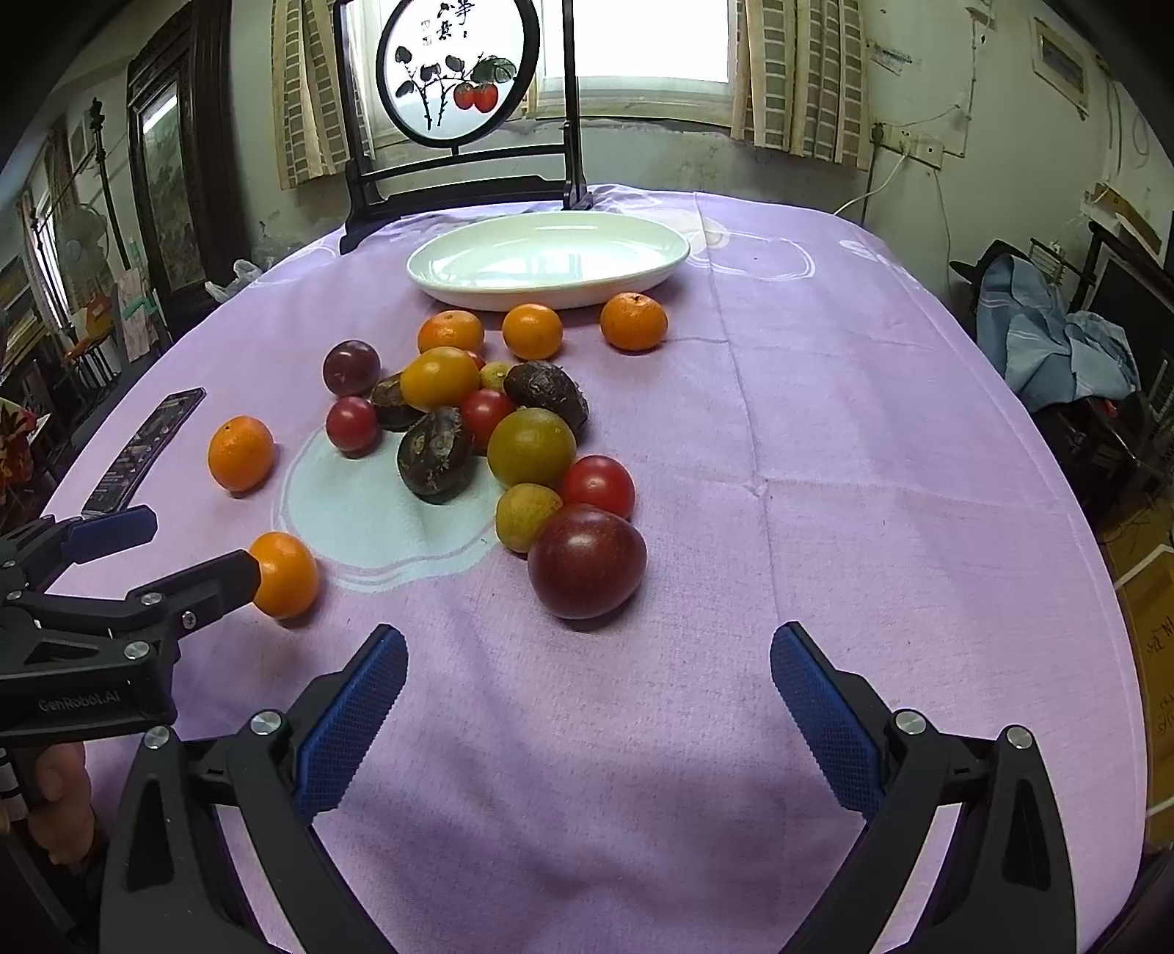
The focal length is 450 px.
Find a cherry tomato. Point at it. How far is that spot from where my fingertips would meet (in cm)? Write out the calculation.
Where the fingertips would meet: pixel (593, 624), depth ~ 12.9 cm
Cherry tomato: pixel (596, 481), depth ~ 17.7 cm
Ahead = object depth - fingertip depth = 17.7 - 12.9 = 4.8 cm
Right of the fingertips ~ 0.2 cm
Down from the fingertips ~ -4.4 cm
Straight-line distance = sqrt(ahead**2 + right**2 + down**2) = sqrt(4.8**2 + 0.2**2 + (-4.4)**2) = 6.5 cm
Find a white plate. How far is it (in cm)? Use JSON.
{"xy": [560, 260], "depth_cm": 39.6}
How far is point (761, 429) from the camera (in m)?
0.23
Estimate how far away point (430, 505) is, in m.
0.20
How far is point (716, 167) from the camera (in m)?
0.90
